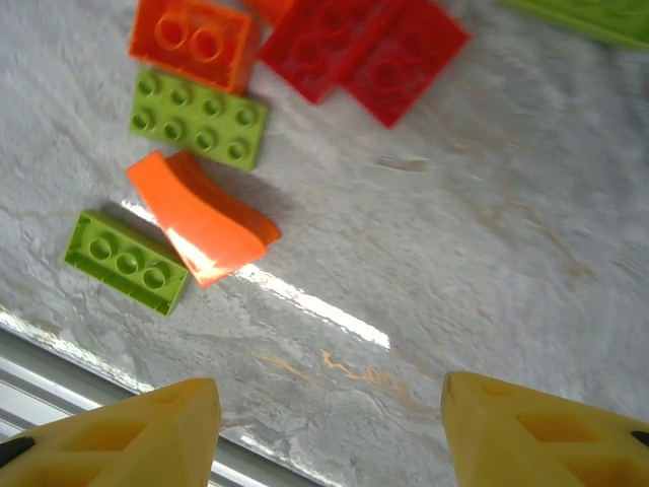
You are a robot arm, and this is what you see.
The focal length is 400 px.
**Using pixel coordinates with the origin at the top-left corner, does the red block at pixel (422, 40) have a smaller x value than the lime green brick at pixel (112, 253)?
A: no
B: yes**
A: no

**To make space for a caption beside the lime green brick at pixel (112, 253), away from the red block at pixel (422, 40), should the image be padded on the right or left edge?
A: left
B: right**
A: left

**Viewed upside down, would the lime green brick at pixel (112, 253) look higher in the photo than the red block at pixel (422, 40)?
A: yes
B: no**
A: yes

